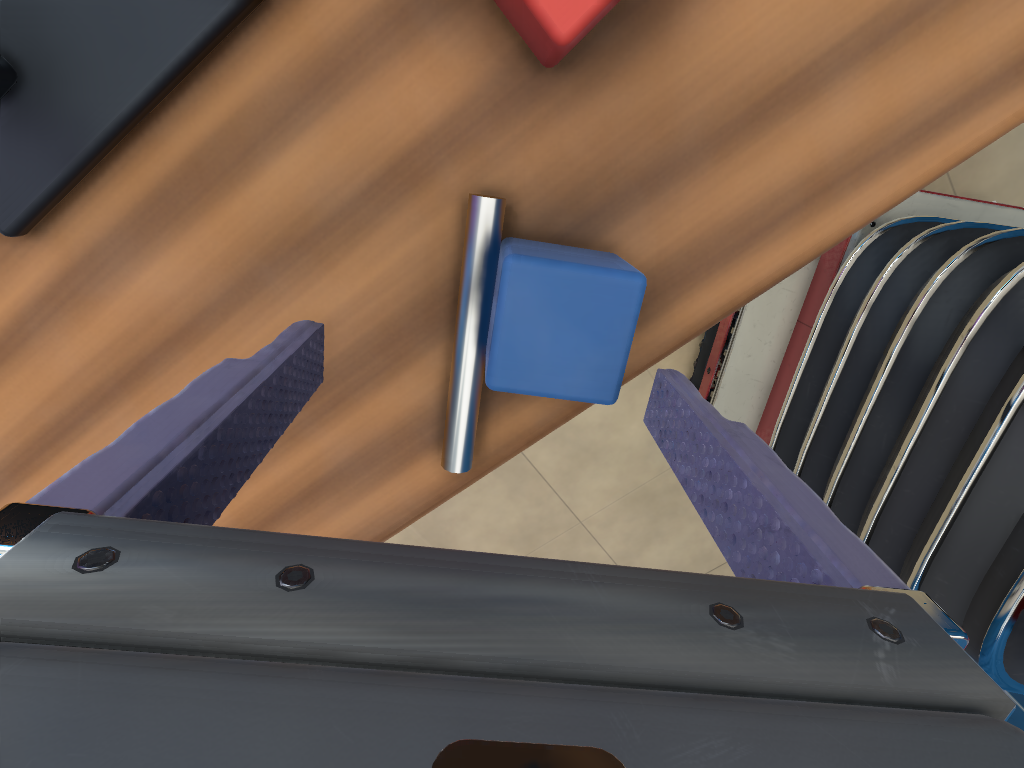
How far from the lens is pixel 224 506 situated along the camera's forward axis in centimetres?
12.9

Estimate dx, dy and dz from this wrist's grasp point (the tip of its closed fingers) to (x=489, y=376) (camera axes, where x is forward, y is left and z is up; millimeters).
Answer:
(-4, 1, -1)

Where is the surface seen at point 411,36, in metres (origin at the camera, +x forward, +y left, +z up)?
(0.204, 0.039, 0.134)

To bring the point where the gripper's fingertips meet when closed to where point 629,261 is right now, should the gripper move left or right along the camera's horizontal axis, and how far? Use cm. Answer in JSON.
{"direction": "right", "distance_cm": 6.1}

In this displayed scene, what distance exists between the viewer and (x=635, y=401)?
1155mm

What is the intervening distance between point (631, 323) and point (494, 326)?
0.05 m

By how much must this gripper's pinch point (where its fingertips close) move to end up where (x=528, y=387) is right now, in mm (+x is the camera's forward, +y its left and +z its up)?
(-3, -14, -5)

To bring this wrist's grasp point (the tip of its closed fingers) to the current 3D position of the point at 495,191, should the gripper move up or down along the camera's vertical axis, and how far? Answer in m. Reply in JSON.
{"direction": "up", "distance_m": 0.079}

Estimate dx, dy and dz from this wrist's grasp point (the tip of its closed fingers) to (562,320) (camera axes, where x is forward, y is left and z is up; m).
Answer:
(-0.013, -0.027, 0.020)

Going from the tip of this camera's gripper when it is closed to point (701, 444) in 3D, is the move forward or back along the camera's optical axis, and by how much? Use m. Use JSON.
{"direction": "back", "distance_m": 0.044}

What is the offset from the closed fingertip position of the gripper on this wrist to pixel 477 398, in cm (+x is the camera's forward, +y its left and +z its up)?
(4.1, 0.8, -1.1)

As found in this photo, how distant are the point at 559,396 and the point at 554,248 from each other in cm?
6.2

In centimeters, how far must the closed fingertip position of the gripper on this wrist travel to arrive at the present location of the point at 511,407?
6.0

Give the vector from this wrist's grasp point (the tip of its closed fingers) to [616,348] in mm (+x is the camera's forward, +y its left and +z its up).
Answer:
(-8, -48, 10)

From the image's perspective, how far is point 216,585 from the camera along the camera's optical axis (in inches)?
2.56

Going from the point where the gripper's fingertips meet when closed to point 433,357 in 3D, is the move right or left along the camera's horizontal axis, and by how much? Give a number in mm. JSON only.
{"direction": "left", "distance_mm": 30}

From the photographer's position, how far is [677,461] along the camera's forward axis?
180mm

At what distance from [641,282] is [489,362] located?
0.06 m

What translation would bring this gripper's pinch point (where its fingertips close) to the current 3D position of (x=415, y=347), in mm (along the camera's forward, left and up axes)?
(44, 38, 14)

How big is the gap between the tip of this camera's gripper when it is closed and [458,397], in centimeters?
4.3
